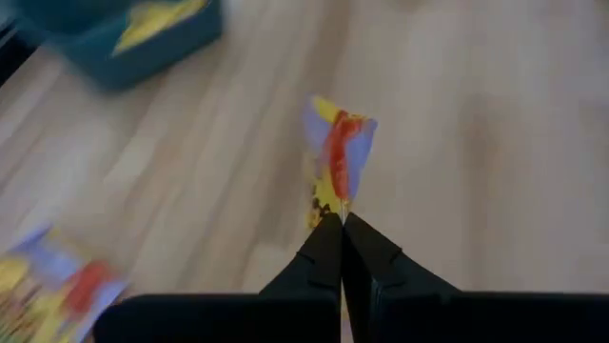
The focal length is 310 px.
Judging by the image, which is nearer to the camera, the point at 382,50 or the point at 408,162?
the point at 408,162

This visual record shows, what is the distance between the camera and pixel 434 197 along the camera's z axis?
0.702 feet

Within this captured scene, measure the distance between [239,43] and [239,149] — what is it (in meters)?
0.117

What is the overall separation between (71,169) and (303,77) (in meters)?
0.191

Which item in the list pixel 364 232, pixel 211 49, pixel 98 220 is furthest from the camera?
pixel 211 49

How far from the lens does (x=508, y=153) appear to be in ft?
0.761

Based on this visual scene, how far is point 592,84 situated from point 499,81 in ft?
0.268

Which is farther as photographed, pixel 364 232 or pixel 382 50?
pixel 382 50

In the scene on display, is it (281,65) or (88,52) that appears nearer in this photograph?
(88,52)

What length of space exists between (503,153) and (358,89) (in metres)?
0.124

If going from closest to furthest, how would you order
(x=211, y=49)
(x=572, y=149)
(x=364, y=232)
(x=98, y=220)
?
(x=364, y=232), (x=98, y=220), (x=572, y=149), (x=211, y=49)

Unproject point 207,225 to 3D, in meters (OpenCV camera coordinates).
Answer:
(-0.065, 0.034, 0.203)

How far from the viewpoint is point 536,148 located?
23.4 centimetres

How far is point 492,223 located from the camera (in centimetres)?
20.6

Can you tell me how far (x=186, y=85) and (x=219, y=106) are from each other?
0.127ft

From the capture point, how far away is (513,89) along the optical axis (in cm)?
26.3

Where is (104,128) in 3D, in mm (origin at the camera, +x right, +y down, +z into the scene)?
(-159, -36, 240)

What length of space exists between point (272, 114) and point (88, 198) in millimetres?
144

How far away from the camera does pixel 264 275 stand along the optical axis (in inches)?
7.41

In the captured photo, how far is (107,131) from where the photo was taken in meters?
0.238

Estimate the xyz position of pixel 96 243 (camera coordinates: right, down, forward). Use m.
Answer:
(-0.135, 0.044, 0.196)

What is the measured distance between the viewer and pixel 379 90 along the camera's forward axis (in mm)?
261

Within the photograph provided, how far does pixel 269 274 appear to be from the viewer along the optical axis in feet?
0.619
